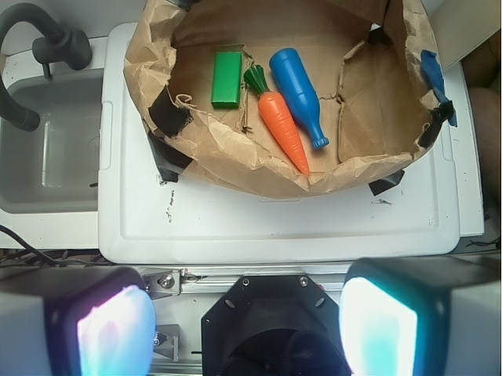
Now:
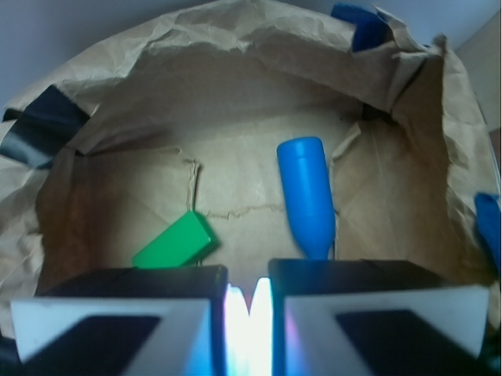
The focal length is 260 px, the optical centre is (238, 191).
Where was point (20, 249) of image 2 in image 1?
[163, 53]
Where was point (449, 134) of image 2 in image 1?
[406, 18]
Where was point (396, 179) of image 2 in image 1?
[387, 85]
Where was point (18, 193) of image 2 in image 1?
[168, 21]
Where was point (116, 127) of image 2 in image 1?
[200, 27]
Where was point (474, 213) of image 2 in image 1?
[420, 61]
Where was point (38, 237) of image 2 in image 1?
[172, 50]
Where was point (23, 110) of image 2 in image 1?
out of view
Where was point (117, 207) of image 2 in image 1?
[191, 83]
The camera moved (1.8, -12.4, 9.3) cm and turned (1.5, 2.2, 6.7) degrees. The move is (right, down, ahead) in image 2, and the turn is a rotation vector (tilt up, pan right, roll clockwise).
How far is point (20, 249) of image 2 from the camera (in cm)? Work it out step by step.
Same point in image 1: (163, 53)
Lens distortion: too large to triangulate
Depth ≈ 10.9 cm
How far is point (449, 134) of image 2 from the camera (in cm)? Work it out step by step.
Same point in image 1: (406, 18)
Lens distortion: too large to triangulate
Depth ≈ 10.7 cm
